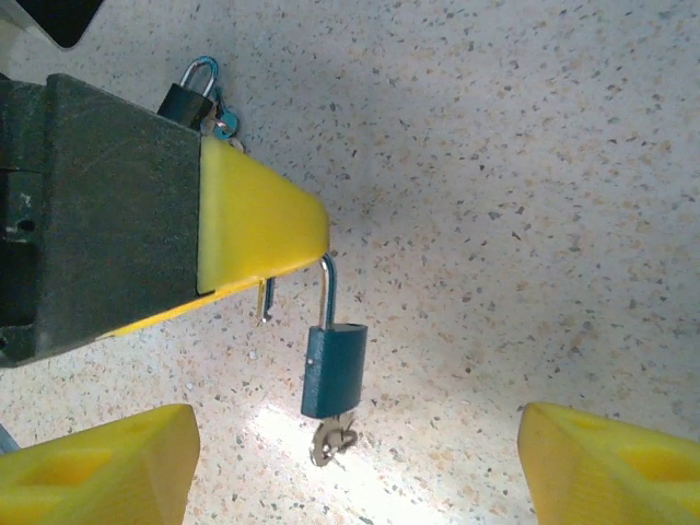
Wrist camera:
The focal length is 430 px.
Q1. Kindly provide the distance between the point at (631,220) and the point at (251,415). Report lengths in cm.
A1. 17.5 centimeters or so.

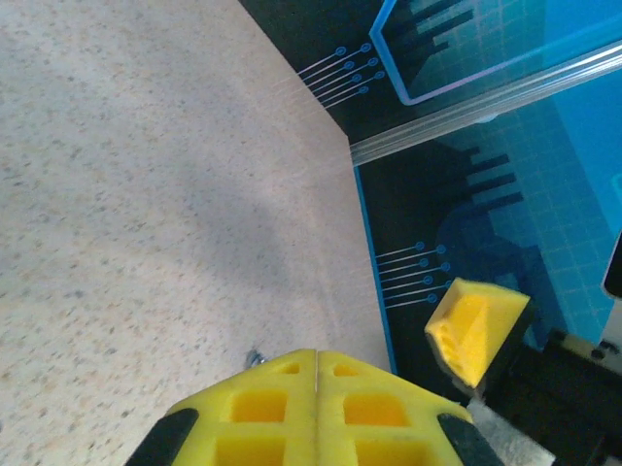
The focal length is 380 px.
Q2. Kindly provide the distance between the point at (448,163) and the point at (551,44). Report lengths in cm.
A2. 27.2 centimeters or so.

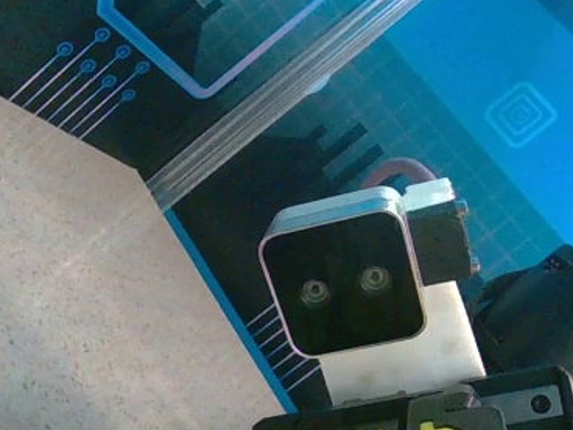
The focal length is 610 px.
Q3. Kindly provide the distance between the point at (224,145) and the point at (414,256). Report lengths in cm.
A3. 78.1 centimeters or so.

